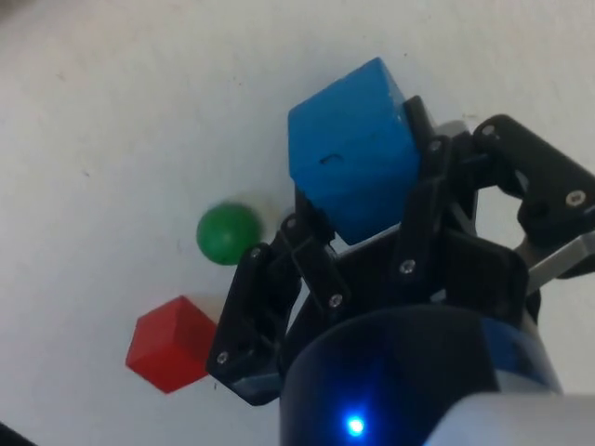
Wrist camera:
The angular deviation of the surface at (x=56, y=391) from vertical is 90°.
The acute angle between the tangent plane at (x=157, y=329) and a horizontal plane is 90°.
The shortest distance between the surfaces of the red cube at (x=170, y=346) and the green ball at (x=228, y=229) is 3 inches.
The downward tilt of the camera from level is 52°.
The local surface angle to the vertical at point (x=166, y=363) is 89°.
